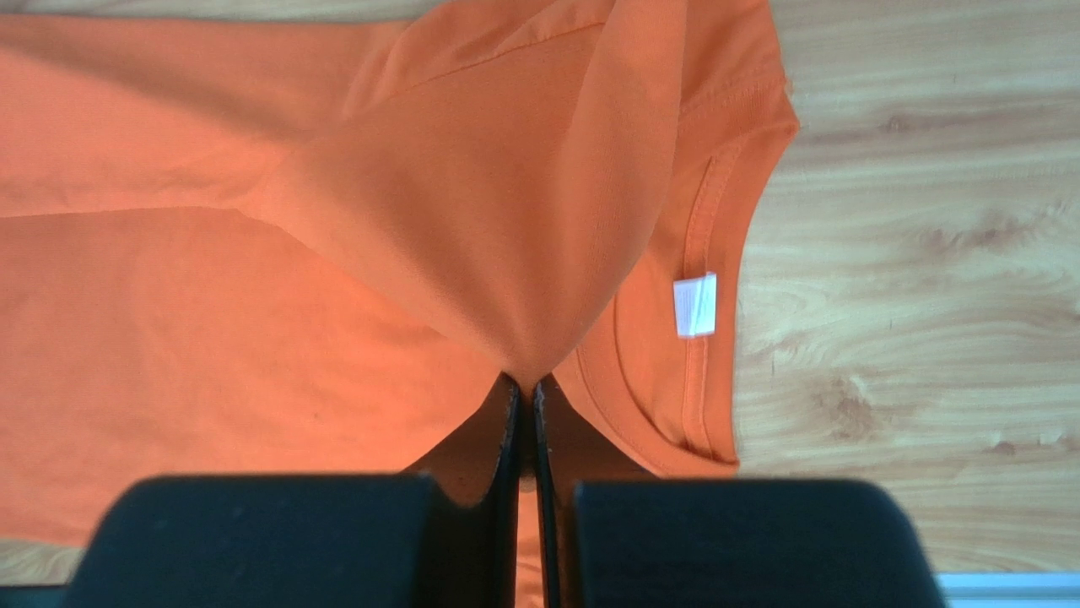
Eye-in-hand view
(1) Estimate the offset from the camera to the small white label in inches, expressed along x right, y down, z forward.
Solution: (3.2, -0.2, 10.7)
